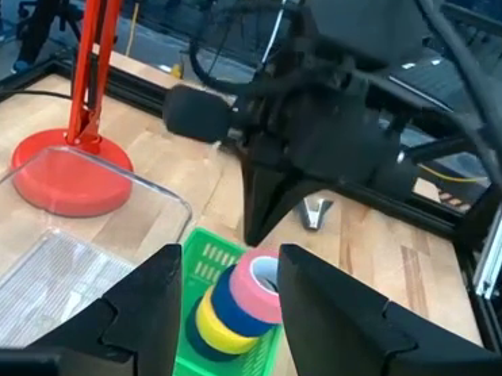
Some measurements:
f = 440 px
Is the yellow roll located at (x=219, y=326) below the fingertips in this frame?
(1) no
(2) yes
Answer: 2
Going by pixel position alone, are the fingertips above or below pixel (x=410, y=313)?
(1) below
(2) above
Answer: 2
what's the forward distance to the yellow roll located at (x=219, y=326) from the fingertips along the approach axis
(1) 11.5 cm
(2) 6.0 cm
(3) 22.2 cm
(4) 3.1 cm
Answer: 3
